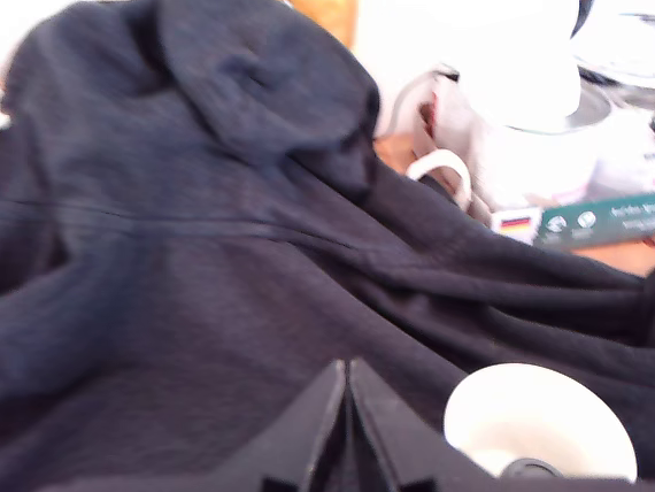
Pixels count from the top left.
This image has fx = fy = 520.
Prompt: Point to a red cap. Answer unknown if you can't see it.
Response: unknown

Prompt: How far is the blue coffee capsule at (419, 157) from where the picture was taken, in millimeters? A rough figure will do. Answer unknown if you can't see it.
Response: unknown

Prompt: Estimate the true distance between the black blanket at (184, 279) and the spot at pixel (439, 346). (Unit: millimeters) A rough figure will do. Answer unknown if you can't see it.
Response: 191 millimetres

